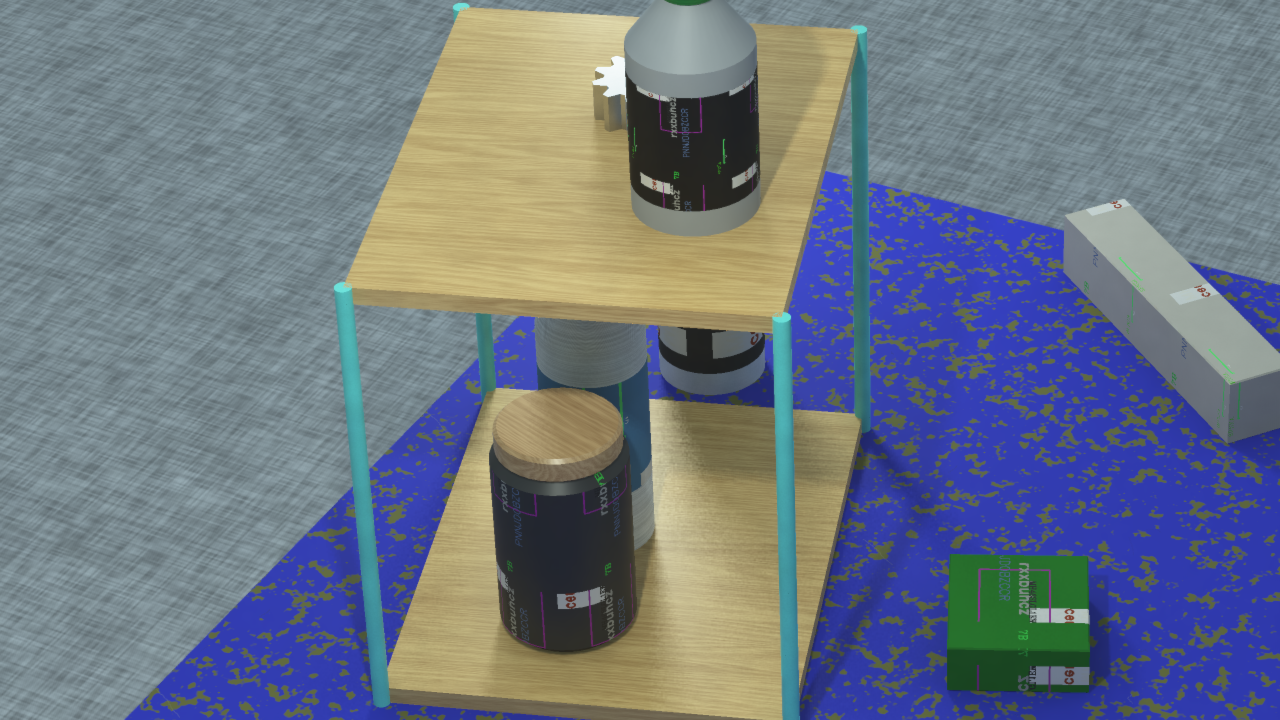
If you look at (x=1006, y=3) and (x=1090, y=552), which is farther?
(x=1006, y=3)

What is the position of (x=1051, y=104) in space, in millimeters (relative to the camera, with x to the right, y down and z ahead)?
(411, -255, 4225)

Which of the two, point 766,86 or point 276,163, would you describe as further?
point 276,163

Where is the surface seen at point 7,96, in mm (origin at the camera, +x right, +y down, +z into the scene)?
(-645, -269, 4316)

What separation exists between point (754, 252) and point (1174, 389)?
1.429ft

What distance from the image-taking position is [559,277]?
2.098 m

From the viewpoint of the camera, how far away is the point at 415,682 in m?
2.246

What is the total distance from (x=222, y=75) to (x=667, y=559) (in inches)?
82.51

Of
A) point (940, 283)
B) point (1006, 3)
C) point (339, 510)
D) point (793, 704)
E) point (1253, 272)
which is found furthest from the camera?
point (1006, 3)

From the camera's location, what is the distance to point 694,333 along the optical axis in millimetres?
2447

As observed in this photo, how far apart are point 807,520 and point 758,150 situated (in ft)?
0.980

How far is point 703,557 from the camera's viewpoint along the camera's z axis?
7.631 ft

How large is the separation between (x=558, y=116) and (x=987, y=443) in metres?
0.357

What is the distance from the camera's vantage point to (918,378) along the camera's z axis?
2476 millimetres

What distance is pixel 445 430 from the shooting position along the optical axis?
245.1 centimetres

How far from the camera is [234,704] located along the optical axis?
88.67 inches

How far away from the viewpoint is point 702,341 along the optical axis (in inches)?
96.41

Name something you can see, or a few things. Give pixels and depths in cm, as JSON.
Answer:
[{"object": "box", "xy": [1018, 623], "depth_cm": 223.7}]
